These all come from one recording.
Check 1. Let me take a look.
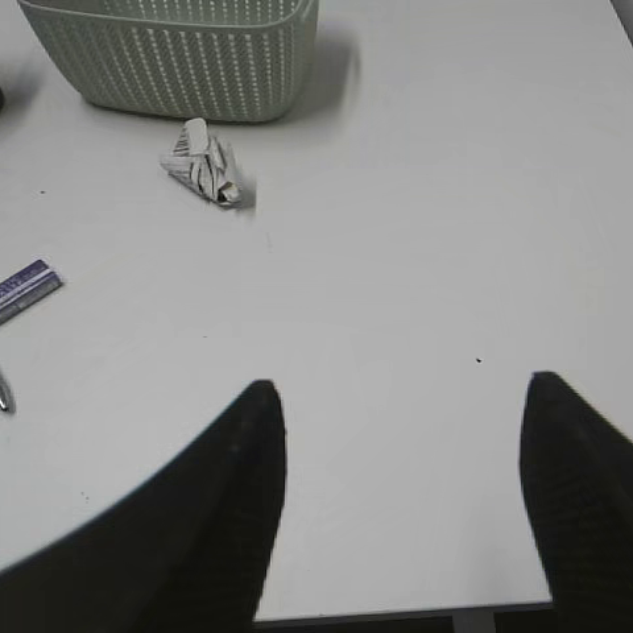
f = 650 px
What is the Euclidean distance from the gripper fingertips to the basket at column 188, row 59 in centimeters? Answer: About 40.9 cm
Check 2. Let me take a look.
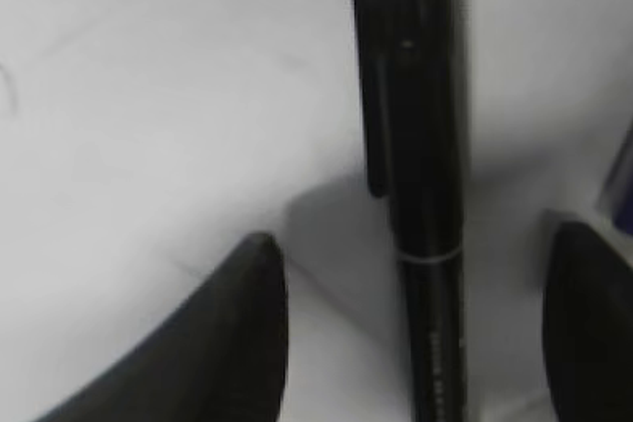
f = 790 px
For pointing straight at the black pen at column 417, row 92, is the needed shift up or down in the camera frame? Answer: Up
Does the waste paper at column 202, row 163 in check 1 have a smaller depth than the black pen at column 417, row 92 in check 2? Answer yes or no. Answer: No
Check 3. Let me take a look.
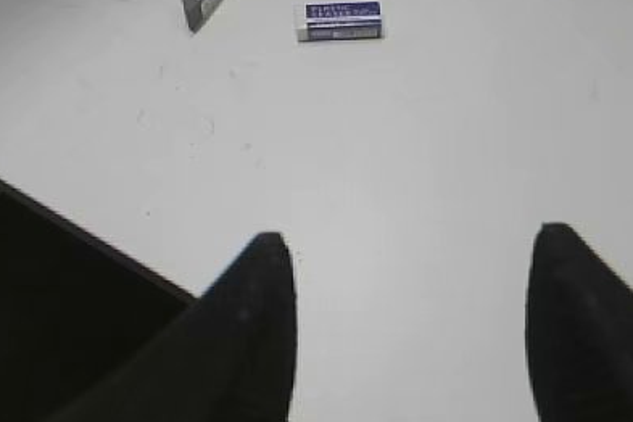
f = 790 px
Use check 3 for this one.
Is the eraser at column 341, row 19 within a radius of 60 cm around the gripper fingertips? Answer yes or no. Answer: Yes
